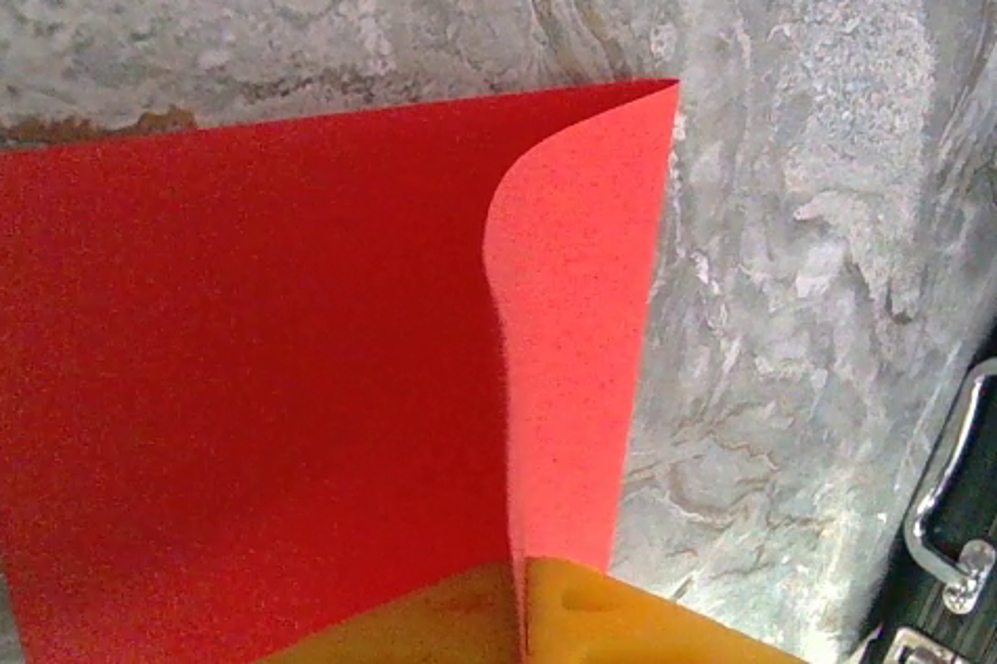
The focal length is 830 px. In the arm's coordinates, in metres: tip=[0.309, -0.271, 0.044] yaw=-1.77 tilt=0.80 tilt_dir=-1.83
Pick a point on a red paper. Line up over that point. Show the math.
Red paper: pixel (296, 369)
Where the gripper would land: (383, 498)
Gap right in the picture ≈ -0.008 m
Gap up in the picture ≈ 0.024 m
Picture right, in the arm's axes = (cos(yaw), sin(yaw)) = (cos(-1.77), sin(-1.77)) = (-0.198, -0.980)
Picture up, in the arm's axes = (-sin(yaw), cos(yaw)) = (0.980, -0.198)
Move = gap right · picture right + gap up · picture up = -0.008 · (-0.198, -0.980) + 0.024 · (0.980, -0.198) = (0.025, 0.003) m
New position = tip + move = (0.309, -0.271) + (0.025, 0.003) = (0.334, -0.268) m
Length of the move = √(0.025² + 0.003²) = 0.025 m
Lined up already (within 0.02 m)? 0.025 ≥ 0.02, so no
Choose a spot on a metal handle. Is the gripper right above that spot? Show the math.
Metal handle: pixel (962, 577)
Where the gripper would land: (383, 498)
Gap right in the picture ≈ 0.279 m
Gap up in the picture ≈ -0.208 m
Picture right, in the arm's axes = (cos(yaw), sin(yaw)) = (cos(-1.77), sin(-1.77)) = (-0.198, -0.980)
Picture up, in the arm's axes = (-sin(yaw), cos(yaw)) = (0.980, -0.198)
Move = gap right · picture right + gap up · picture up = 0.279 · (-0.198, -0.980) + (-0.208) · (0.980, -0.198) = (-0.259, -0.232) m
New position = tip + move = (0.309, -0.271) + (-0.259, -0.232) = (0.050, -0.503) m
Length of the move = √((-0.259)² + (-0.232)²) = 0.348 m
Lined up (within 0.02 m)? 0.348 ≥ 0.02, so no
